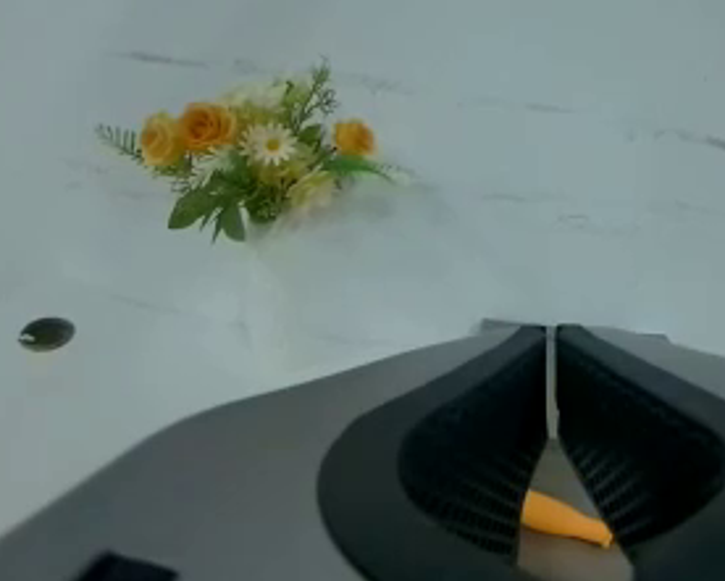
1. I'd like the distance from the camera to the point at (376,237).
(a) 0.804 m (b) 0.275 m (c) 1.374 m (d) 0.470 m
d
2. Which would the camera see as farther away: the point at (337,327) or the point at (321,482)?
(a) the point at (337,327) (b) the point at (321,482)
a
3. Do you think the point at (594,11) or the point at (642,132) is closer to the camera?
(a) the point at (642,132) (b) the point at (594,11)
b
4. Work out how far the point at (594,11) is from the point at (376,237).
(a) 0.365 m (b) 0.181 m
a
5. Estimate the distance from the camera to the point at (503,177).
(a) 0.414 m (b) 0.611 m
a
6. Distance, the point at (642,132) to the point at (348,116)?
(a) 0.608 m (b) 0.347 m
b
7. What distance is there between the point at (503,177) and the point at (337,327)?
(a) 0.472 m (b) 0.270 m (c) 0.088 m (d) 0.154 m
b
